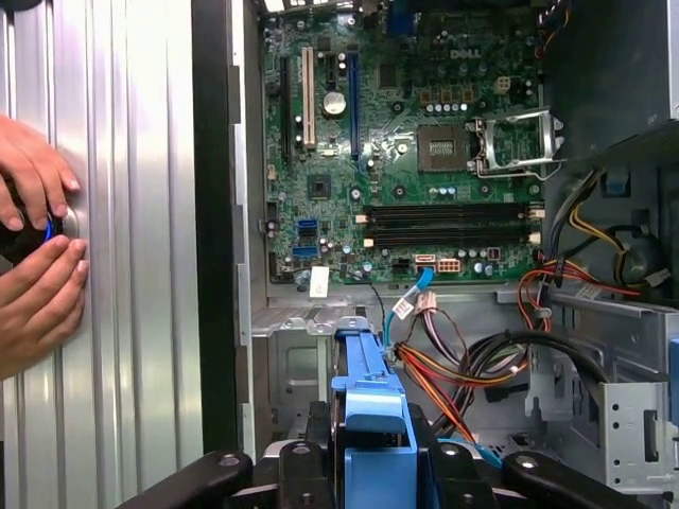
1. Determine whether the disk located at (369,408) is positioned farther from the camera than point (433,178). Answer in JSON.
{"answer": false}
